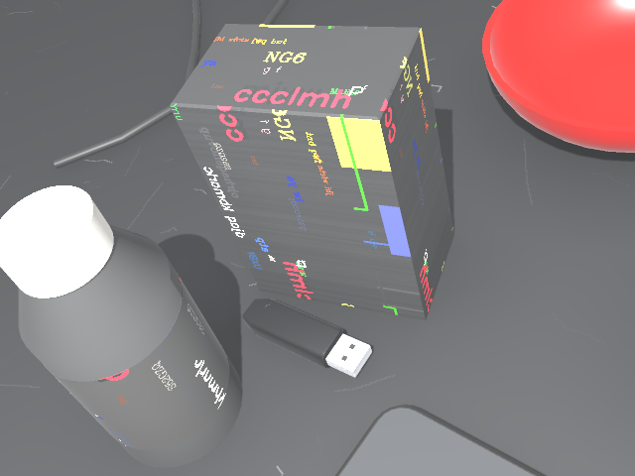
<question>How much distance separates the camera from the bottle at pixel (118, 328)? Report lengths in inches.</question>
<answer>It's about 8.5 inches away.</answer>
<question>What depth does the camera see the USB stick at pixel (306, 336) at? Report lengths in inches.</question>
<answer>11.0 inches from the camera.</answer>
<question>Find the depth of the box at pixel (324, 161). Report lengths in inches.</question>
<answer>I'd say 9.1 inches.</answer>
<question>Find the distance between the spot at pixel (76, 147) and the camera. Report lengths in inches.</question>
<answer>About 15.9 inches from the camera.</answer>
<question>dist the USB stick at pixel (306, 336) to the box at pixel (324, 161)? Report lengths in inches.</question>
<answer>approx 3.0 inches</answer>
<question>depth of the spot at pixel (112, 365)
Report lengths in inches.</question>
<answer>It's roughly 8.6 inches from the lens.</answer>
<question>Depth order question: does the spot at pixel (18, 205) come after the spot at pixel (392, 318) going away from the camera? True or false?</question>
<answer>False.</answer>
